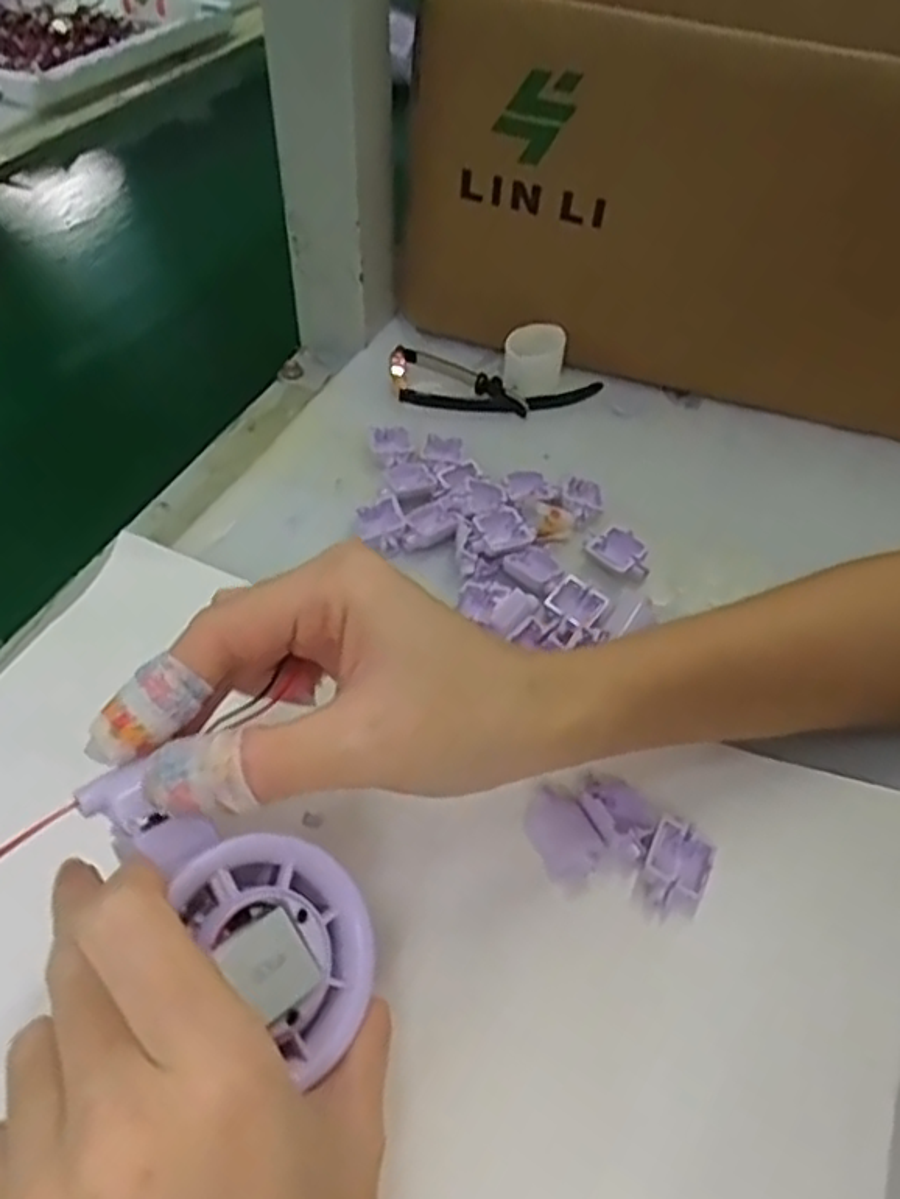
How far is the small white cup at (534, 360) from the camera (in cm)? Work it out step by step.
Opposite edges: (534, 323), (534, 396)
Real span ≈ 3.7 cm
Span in pixels = 396 - 323 = 73 px
Focal length ≈ 890 px
Distance = focal length · real span / span in pixels = 890 · 3.7 / 73 = 45.1 cm
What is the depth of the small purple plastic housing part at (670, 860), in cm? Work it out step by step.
Opposite edges: (690, 824), (658, 913)
Real span ≈ 2.9 cm
Span in pixels = √((690 - 658)² + (913 - 824)²) = 95 px
Distance = focal length · real span / span in pixels = 890 · 2.9 / 95 = 27.2 cm
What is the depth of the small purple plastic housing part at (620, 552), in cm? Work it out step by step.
Opposite edges: (584, 550), (647, 550)
Real span ≈ 2.6 cm
Span in pixels = 647 - 584 = 63 px
Distance = focal length · real span / span in pixels = 890 · 2.6 / 63 = 36.7 cm
